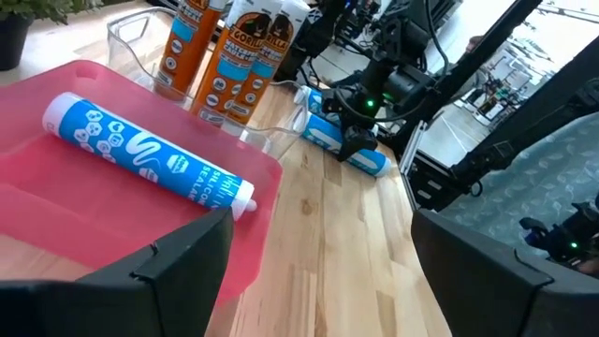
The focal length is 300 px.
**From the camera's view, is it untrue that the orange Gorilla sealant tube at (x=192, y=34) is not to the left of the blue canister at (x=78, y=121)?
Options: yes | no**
no

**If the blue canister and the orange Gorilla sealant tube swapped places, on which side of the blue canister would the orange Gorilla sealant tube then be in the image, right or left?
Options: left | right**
left

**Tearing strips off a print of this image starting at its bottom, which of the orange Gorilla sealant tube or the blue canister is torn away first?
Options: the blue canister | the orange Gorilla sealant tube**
the blue canister

